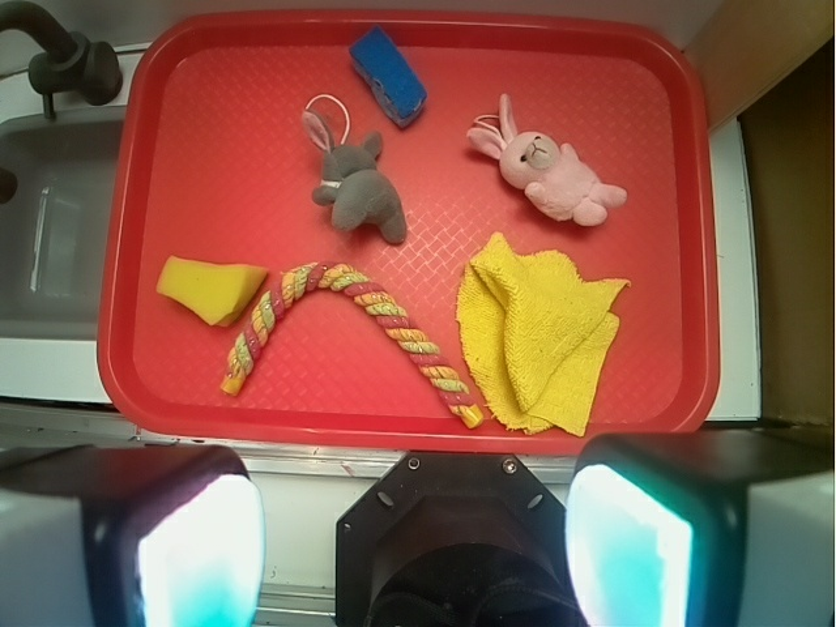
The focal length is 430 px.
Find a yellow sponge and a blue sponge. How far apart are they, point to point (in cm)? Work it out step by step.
Yellow sponge: pixel (209, 286), depth ≈ 26.6 cm
Blue sponge: pixel (388, 73), depth ≈ 28.5 cm
Difference across the image ≈ 18.3 cm
Depth difference = 28.5 − 26.6 = 1.9 cm
Total distance = √(difference across the image² + depth difference²) = √(18.3² + 1.9²) = 18.4 cm
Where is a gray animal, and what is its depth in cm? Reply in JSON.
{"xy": [355, 191], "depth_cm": 25.2}
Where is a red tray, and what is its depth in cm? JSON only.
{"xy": [195, 157], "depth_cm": 30.5}
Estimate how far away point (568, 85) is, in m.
0.30
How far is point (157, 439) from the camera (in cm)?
29.2
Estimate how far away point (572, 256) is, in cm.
29.0
